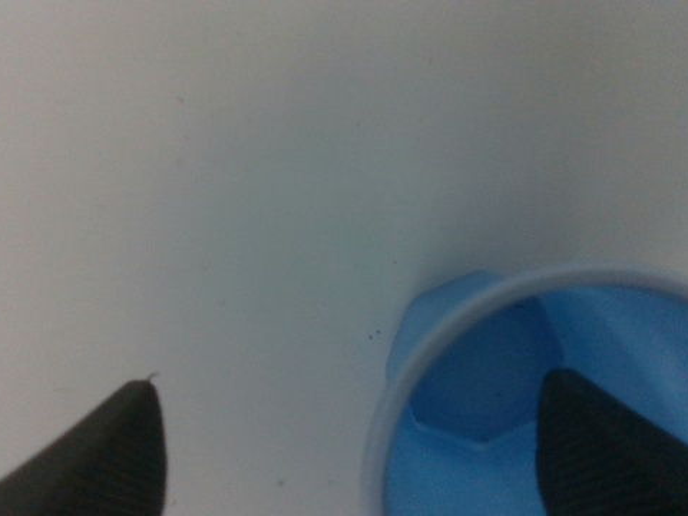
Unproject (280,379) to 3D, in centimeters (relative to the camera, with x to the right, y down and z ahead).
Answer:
(-1.8, 3.4, 18.2)

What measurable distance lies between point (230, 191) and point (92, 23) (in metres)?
0.057

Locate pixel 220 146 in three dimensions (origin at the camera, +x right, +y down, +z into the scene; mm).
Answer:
(-34, -30, 175)

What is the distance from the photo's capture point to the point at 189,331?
180 millimetres

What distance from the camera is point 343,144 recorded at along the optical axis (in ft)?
0.573

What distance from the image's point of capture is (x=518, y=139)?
17.4 cm

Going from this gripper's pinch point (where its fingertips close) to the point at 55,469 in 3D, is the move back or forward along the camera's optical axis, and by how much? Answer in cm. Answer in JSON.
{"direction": "back", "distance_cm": 3.4}

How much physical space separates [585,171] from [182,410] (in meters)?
0.129

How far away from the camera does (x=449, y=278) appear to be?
7.01 inches

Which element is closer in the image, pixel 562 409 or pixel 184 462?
pixel 562 409

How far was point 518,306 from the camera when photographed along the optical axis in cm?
17.9

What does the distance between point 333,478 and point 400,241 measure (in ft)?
0.230

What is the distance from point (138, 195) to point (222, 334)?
0.045 m

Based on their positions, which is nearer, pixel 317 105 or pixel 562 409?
pixel 562 409

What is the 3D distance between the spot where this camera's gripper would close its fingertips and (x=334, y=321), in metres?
0.062

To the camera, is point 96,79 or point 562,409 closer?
point 562,409

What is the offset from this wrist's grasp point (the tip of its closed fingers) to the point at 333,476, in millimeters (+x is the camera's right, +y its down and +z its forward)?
(-5, 33, 66)

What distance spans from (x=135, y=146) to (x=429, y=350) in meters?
0.097

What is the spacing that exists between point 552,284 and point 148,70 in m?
0.123

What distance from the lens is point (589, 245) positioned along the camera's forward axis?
17.9 centimetres

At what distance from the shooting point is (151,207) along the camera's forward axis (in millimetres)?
177

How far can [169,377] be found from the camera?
181mm

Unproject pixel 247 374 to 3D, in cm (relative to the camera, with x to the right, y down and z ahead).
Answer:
(-2.7, 3.3, 18.1)

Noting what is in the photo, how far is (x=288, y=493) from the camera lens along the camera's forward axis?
0.185m

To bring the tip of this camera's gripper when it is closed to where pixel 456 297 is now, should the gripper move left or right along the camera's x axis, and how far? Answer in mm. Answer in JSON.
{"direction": "right", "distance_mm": 29}
